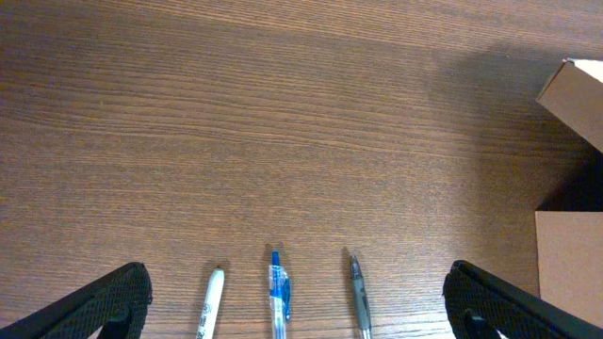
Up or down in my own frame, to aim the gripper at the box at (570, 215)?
down
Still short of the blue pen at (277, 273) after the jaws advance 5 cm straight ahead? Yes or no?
Yes
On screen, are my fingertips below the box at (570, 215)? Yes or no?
Yes
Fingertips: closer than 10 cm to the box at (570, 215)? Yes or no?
No
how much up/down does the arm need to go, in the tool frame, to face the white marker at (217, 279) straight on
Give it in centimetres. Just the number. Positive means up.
-10.4
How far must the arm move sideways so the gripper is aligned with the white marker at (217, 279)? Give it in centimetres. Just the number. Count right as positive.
-6.4
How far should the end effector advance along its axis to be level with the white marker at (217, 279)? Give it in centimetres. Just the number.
10.1
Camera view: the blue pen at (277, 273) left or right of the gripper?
left
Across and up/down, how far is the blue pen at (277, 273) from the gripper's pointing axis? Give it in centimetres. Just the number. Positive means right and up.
(-1.9, -10.3)
